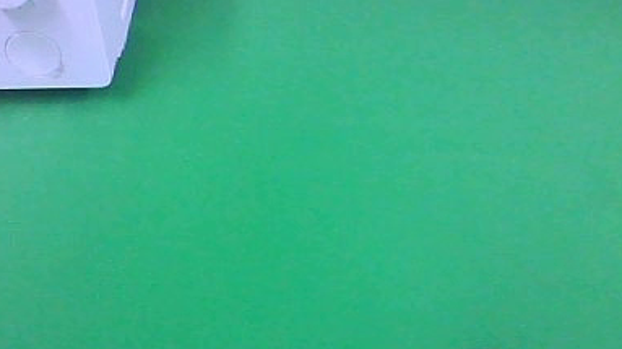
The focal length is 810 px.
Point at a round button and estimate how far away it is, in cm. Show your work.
Location: (33, 54)
Edge pixels: (7, 54), (60, 54)
Size in the image = 60 - 7 = 53 px
True size: about 3.4 cm
Distance = focal length * true size / size in the image = 810 * 3.4 / 53 = 52.0 cm
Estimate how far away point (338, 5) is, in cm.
59.2
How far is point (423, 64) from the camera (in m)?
0.544
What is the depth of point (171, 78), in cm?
55.1
